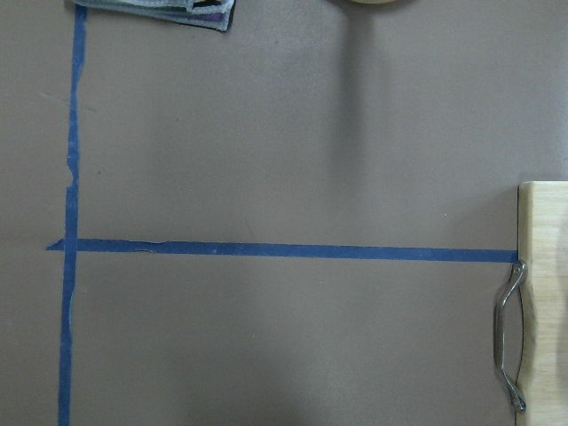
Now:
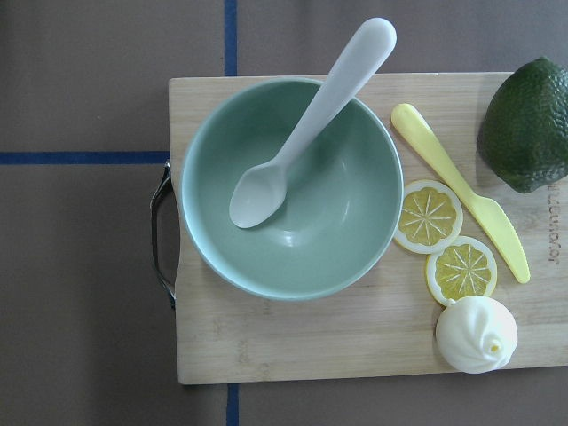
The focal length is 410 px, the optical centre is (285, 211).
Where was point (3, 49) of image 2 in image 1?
[354, 144]
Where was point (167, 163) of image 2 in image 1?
[521, 265]
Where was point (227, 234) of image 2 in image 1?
out of view
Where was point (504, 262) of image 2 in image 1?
out of view
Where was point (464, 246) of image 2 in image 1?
out of view
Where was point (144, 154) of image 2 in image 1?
[488, 253]
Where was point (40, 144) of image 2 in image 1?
[386, 239]
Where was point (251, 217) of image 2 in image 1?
out of view
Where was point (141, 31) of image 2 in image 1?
[489, 130]
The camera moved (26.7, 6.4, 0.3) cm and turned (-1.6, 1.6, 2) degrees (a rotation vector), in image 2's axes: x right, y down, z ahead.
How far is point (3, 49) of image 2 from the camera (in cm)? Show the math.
Same point in image 1: (354, 144)
Lens distortion: small
Corrected for the turn = (354, 144) rotated by (1.6, -1.6, -2) degrees = (340, 130)
Shift in x = 340 − 3 = 337 px
Pixels from centre = 340 − 285 = 55 px
Depth = (focal length × move right − pixels from centre × move ahead) ÷ shift = (410 × 26.7 − 55 × 0.3) ÷ 337 = (10947 − 16.5) ÷ 337 = 10930.5 ÷ 337 = 32.4 cm
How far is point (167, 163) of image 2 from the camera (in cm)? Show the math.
Same point in image 1: (521, 265)
Lens distortion: small
Corrected for the turn = (521, 265) rotated by (1.6, -1.6, -2) degrees = (507, 245)
Shift in x = 507 − 167 = 340 px
Pixels from centre = 507 − 285 = 222 px
Depth = (focal length × move right − pixels from centre × move ahead) ÷ shift = (410 × 26.7 − 222 × 0.3) ÷ 340 = (10947 − 66.6) ÷ 340 = 10880.4 ÷ 340 = 32.0 cm
